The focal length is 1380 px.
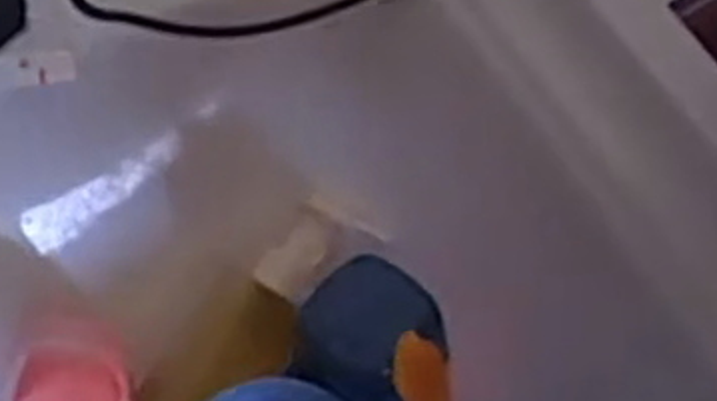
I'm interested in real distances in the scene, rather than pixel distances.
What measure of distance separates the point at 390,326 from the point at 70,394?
133 mm

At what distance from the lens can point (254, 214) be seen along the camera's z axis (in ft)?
2.136

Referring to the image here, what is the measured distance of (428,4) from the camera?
2.047 ft

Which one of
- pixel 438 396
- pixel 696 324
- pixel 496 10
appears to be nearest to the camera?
pixel 438 396

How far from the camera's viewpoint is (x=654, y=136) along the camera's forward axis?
59.0 cm

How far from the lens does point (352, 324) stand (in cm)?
57.3

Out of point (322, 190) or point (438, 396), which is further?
point (322, 190)

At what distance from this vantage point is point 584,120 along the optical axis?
60.0cm

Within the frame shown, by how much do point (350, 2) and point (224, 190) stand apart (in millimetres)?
105

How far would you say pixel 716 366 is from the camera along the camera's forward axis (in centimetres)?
55.5

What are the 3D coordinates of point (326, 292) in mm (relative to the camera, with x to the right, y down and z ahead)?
(-14, 39, 582)

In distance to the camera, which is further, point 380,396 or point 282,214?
point 282,214

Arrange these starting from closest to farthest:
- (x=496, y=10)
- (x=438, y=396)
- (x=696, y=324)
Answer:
(x=438, y=396) → (x=696, y=324) → (x=496, y=10)

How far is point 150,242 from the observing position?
64.4 centimetres

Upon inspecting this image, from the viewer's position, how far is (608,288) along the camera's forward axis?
1.892ft

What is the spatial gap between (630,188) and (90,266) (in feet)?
0.810

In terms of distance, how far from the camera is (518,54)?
2.018 feet

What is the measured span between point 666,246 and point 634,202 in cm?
2.3

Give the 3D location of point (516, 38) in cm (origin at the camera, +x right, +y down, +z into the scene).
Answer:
(6.9, -7.1, 61.5)

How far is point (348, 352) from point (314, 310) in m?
0.025

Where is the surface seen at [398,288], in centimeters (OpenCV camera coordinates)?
(1.6, 3.6, 56.1)

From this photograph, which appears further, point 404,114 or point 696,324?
point 404,114

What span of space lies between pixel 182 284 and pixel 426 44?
0.159 meters
